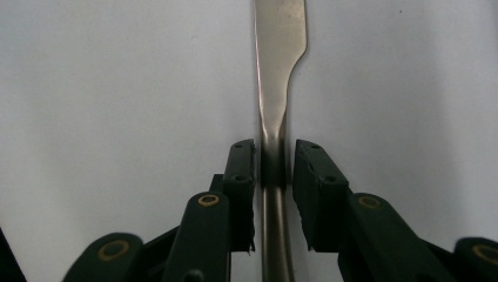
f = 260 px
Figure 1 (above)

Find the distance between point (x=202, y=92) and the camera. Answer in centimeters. It's 11 centimeters away.
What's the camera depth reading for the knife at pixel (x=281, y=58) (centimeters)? Somewhere near 11 centimeters.
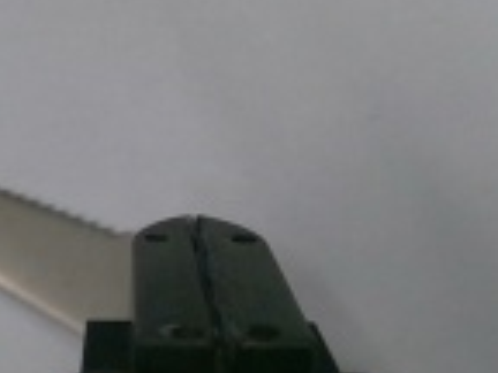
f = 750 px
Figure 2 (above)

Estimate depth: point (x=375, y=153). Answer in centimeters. Approximately 14 centimeters.
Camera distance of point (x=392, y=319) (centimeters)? I'd say 13 centimeters.
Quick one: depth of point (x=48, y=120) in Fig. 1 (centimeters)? It's roughly 11 centimeters from the lens.
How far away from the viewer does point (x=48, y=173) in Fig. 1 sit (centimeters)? Roughly 11 centimeters from the viewpoint.
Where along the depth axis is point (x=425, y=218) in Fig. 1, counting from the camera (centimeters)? Estimated at 11 centimeters.
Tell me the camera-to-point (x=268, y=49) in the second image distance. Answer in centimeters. The depth is 15 centimeters.
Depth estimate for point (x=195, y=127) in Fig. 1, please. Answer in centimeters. Close to 11 centimeters.
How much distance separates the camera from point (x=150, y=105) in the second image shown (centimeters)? Its depth is about 14 centimeters.
